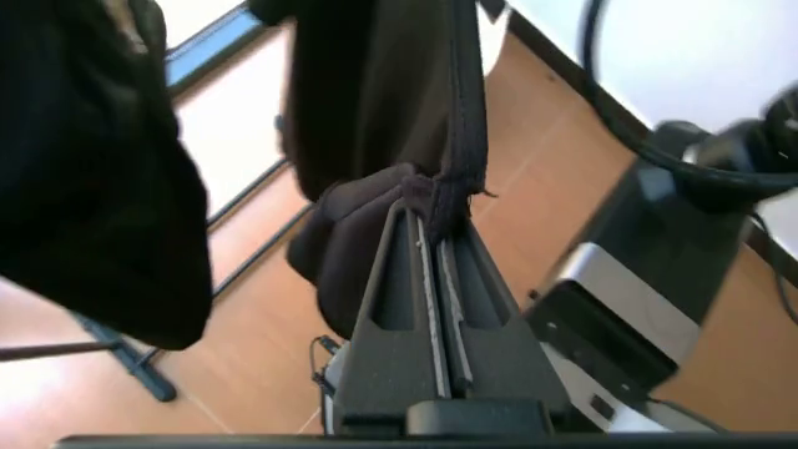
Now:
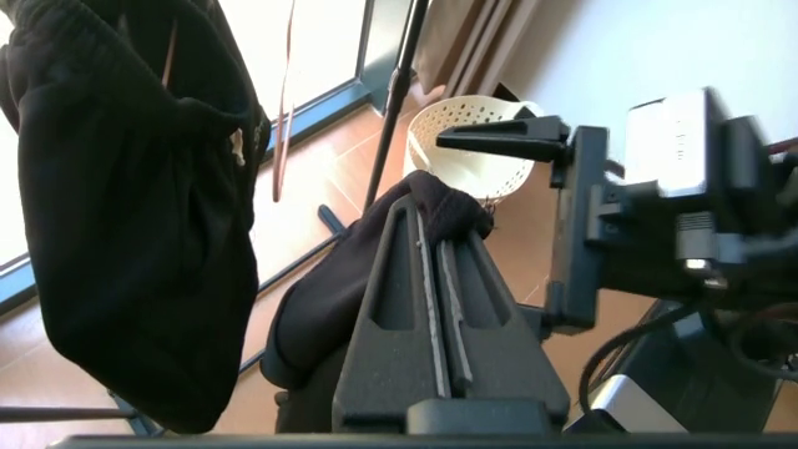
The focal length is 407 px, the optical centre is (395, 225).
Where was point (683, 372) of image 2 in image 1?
[653, 236]
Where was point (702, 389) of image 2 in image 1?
[670, 251]
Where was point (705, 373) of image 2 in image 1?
[673, 235]
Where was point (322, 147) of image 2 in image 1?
[270, 49]
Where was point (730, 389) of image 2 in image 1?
[696, 248]
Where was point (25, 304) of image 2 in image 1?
out of view
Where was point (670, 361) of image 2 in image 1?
[639, 226]
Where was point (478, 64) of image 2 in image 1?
out of view
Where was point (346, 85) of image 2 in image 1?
out of view
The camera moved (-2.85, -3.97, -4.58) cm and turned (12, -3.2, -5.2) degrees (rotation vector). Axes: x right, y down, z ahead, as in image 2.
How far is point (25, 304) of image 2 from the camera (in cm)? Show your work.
In image 1: out of view, so can't triangulate
Depth by eye ≈ 115.7 cm
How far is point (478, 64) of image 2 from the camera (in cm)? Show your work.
In image 1: out of view, so can't triangulate
Depth by eye ≈ 138.2 cm
